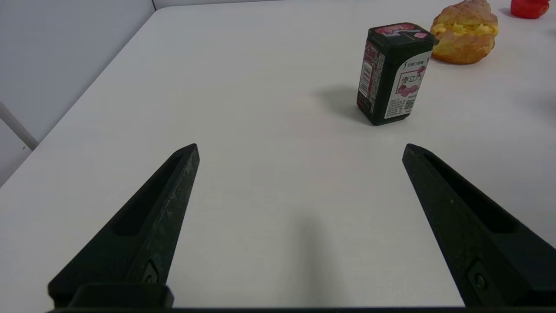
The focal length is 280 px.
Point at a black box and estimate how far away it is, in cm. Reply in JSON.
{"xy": [395, 72], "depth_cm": 22.7}
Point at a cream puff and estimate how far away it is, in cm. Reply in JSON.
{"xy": [464, 31], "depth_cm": 32.0}
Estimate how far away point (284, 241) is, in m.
0.19
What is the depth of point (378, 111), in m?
0.26
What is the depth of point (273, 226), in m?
0.20
